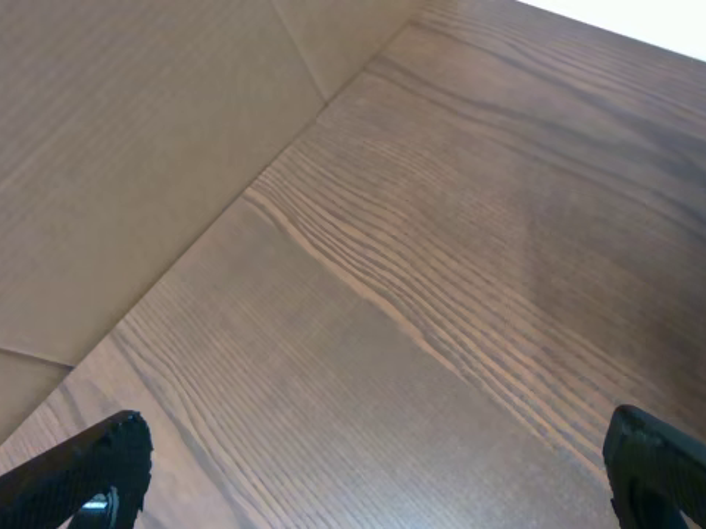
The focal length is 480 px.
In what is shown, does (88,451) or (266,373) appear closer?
(88,451)

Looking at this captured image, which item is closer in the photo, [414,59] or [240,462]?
[240,462]

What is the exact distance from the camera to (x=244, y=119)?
455 mm

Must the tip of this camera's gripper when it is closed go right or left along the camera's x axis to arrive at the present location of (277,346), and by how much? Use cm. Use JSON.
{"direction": "left", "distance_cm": 6.7}

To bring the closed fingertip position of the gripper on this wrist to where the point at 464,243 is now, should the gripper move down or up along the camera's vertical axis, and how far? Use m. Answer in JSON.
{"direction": "up", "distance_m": 0.052}

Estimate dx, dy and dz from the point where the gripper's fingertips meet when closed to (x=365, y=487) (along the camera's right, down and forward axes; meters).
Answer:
(0.008, 0.129, 0.253)

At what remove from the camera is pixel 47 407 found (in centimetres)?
46.4

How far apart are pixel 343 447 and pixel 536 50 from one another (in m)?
0.413

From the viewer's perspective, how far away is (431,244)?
1.354 ft

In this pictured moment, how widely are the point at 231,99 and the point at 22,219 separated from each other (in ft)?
0.637

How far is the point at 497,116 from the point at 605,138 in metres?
0.097

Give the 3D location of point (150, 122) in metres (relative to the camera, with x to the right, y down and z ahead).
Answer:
(-0.165, -0.116, 0.395)

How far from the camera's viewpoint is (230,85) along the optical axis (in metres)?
0.425

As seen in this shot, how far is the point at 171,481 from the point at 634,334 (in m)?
0.379

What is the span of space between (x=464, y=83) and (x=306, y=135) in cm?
17.0

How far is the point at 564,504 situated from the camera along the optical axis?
306mm

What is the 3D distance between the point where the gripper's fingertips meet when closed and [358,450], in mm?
286

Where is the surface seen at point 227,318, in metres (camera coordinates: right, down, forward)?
(-0.115, 0.049, 0.444)

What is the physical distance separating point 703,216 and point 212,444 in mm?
428

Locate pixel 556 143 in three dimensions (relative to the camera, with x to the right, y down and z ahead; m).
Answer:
(0.181, -0.108, 0.417)

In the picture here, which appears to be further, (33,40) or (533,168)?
(533,168)

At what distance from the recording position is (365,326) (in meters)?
0.399

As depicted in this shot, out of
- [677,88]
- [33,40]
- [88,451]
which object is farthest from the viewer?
[677,88]

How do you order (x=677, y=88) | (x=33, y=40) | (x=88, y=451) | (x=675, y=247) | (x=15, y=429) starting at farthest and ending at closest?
(x=15, y=429), (x=677, y=88), (x=675, y=247), (x=33, y=40), (x=88, y=451)

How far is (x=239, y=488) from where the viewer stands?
376 millimetres

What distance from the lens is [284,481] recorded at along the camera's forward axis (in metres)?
0.368

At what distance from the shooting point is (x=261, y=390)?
0.405 m
